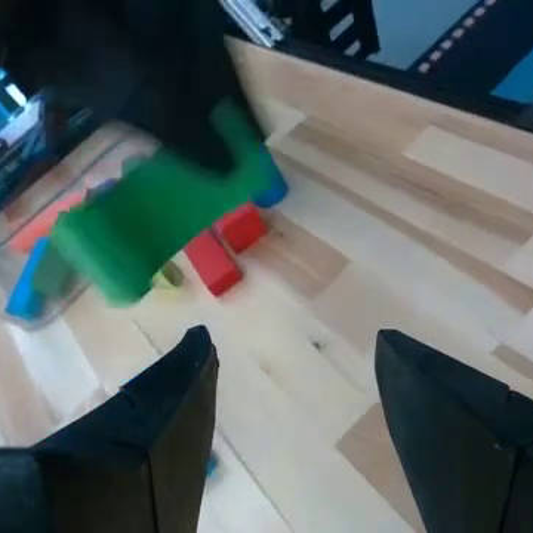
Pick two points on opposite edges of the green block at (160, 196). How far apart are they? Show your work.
Real size: about 2.9 cm
Endpoints: (137, 163), (190, 238)
Apparent size = sqrt((190 - 137)^2 + (238 - 163)^2) = 92 px
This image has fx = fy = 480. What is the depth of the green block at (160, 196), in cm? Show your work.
Distance from the camera = focal length * real size / apparent size = 480 * 2.9 / 92 = 15.1 cm
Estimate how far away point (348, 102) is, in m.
0.396
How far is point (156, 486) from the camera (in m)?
0.062
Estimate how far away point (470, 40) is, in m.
1.557
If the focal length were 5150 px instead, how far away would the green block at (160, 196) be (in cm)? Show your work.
Distance from the camera = focal length * real size / apparent size = 5150 * 2.9 / 92 = 162.3 cm
